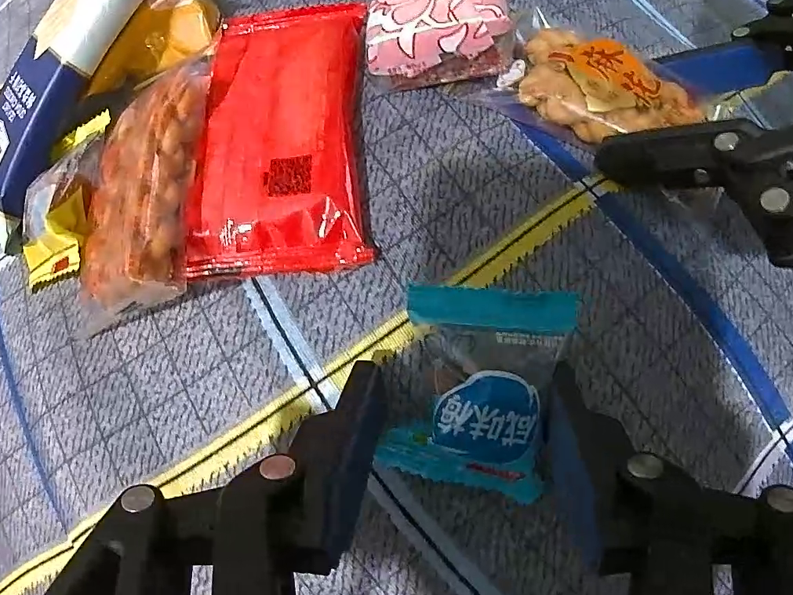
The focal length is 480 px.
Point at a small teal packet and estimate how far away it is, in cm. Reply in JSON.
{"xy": [492, 343], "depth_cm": 11.4}
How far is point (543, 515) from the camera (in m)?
0.115
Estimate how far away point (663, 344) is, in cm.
13.6
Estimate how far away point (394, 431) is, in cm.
11.3
